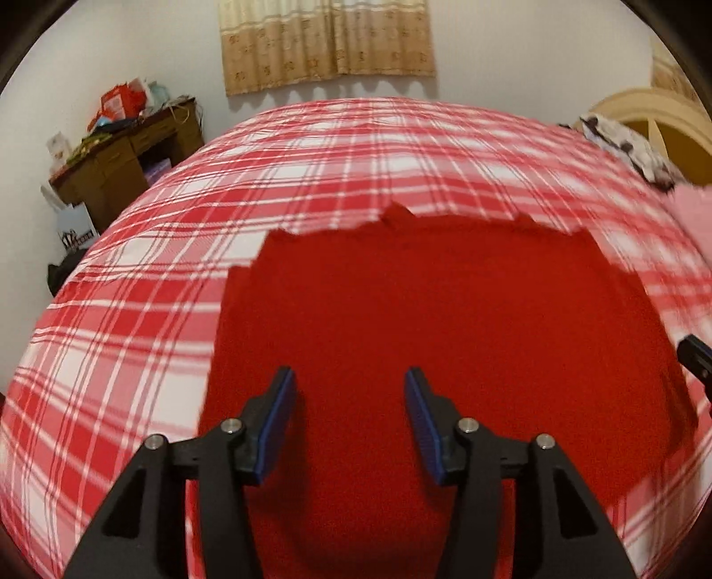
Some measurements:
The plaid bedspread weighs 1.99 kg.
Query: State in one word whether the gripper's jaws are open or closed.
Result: Open
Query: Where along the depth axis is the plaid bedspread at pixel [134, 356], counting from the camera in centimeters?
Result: 16 cm
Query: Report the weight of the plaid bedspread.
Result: 1.99 kg
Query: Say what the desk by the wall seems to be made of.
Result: The desk seems to be made of wood.
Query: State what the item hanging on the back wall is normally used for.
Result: Covering a window
